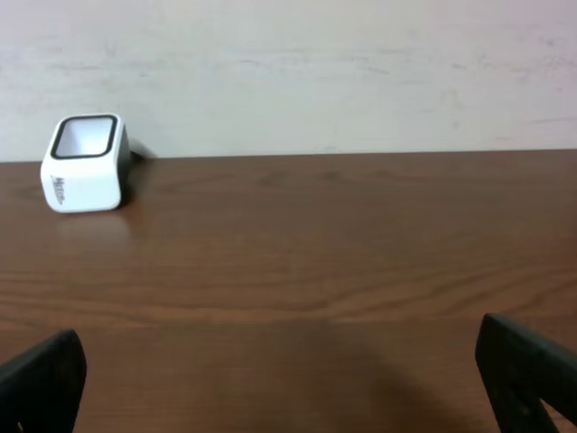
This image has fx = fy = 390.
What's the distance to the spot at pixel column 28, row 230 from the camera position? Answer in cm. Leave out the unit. 43.1
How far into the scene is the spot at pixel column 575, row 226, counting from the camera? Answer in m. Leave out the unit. 0.446
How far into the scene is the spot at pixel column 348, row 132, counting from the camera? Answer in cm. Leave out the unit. 60.3
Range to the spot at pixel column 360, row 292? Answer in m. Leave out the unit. 0.351
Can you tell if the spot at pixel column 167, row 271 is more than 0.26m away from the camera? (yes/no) yes
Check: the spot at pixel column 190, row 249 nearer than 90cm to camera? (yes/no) yes
